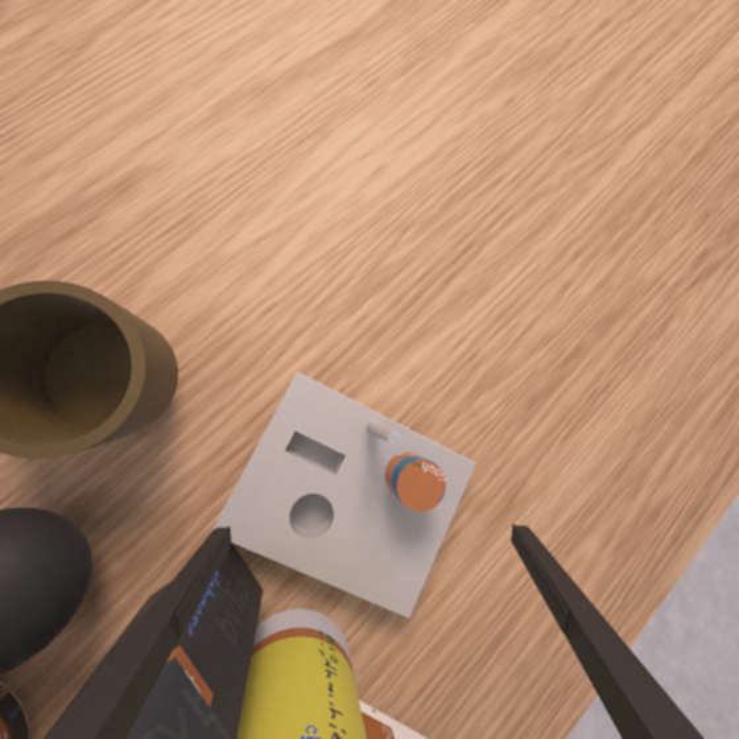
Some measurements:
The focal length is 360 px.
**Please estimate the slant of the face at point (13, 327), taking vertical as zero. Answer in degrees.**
2

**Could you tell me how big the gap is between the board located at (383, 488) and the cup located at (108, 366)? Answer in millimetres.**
46

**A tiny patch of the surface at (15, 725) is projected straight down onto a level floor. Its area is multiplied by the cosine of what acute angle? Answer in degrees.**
90

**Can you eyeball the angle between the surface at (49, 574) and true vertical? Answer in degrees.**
26

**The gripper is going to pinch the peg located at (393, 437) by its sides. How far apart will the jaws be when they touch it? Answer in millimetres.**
5

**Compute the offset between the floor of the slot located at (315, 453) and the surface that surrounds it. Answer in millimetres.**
10

